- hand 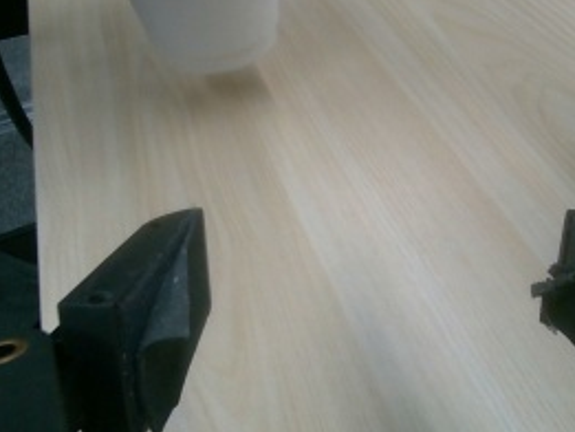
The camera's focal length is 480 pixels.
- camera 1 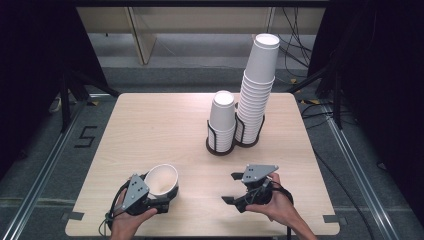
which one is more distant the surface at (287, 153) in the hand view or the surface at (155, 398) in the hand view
surface at (287, 153) in the hand view

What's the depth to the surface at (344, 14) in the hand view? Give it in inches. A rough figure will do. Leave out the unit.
12

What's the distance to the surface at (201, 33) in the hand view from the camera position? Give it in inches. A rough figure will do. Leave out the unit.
9

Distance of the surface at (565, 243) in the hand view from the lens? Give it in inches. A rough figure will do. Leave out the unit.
4

